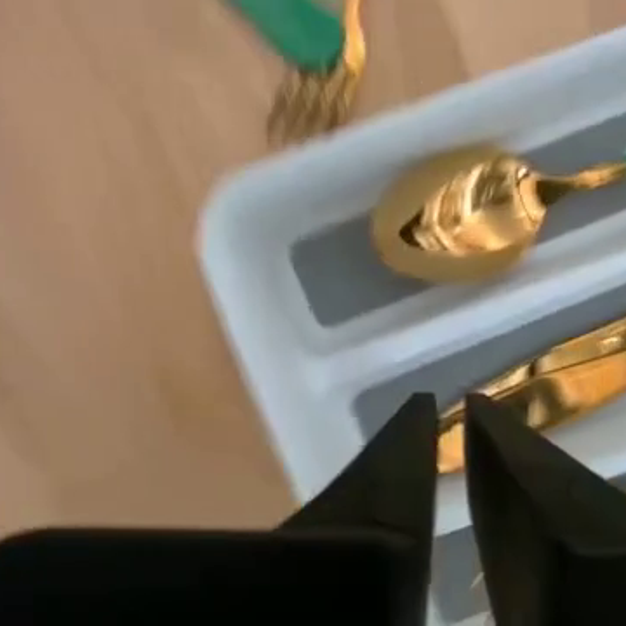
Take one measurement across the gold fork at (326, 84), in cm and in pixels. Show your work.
Physical span ≈ 4.5 cm
Endpoints: (279, 143), (363, 39)
Apparent span = √((363 - 279)² + (143 - 39)²) = 134 px
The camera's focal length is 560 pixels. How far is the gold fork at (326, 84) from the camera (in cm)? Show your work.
Distance = focal length · physical span / apparent span = 560 · 4.5 / 134 = 18.8 cm
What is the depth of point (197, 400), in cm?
19.4
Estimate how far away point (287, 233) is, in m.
0.18
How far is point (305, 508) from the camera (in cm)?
6.4
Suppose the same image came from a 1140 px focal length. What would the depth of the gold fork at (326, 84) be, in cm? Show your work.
Distance = focal length · physical span / apparent span = 1140 · 4.5 / 134 = 38.3 cm
